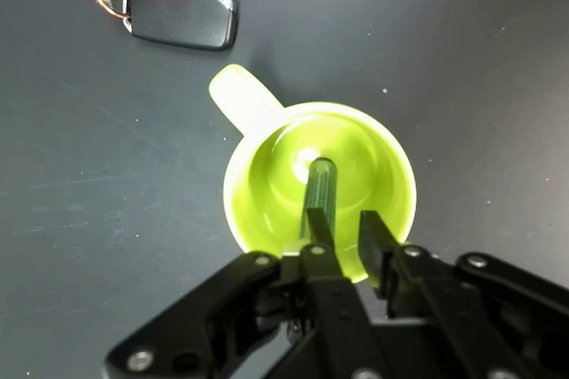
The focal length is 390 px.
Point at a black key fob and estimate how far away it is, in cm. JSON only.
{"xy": [194, 24], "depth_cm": 24.5}
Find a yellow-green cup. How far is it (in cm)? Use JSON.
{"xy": [296, 133], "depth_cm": 25.7}
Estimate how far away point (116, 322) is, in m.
0.325
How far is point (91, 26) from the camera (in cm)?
26.5
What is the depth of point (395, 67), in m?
0.244
